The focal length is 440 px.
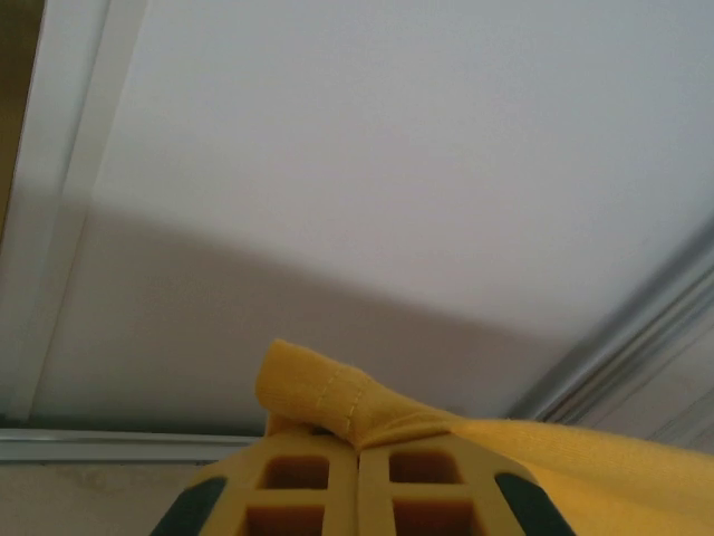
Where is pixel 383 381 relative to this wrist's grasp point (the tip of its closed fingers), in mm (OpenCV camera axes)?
(54, 173, 684)

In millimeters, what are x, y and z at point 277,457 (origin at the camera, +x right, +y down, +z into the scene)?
(-12, 32, 72)

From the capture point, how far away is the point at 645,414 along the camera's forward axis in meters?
0.79

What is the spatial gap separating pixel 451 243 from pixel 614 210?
0.28m

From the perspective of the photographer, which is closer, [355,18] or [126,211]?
[355,18]

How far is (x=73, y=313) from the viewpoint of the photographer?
510 millimetres

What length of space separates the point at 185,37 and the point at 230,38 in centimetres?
3.8

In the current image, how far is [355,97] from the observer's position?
45.0 cm

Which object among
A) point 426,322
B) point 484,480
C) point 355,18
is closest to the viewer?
point 484,480

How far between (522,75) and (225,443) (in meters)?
0.64

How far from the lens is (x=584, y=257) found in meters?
0.73

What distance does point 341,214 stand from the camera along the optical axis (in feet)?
1.75

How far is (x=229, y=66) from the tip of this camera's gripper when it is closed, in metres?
0.39

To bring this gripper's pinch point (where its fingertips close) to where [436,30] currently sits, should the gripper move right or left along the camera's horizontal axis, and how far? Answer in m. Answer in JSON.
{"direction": "right", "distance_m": 0.084}

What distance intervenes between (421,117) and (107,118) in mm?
316

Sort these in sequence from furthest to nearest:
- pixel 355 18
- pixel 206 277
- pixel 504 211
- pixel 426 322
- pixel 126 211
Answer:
pixel 426 322 > pixel 504 211 > pixel 206 277 > pixel 126 211 > pixel 355 18

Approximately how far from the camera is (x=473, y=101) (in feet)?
1.61

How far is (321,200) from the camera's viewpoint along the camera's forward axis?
1.687ft

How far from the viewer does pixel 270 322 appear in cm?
61.0

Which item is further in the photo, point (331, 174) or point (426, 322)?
point (426, 322)

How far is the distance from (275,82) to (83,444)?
0.49 m

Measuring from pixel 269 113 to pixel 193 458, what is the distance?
471mm

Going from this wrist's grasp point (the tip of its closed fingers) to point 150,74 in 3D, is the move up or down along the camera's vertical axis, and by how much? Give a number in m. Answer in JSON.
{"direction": "up", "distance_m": 0.204}

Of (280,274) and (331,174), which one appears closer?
(331,174)

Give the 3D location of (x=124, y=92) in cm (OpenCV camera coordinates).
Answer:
(-20.5, -15.6, 38.8)

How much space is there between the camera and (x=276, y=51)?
402 mm

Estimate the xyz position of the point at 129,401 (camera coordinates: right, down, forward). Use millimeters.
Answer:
(-322, 197, 624)
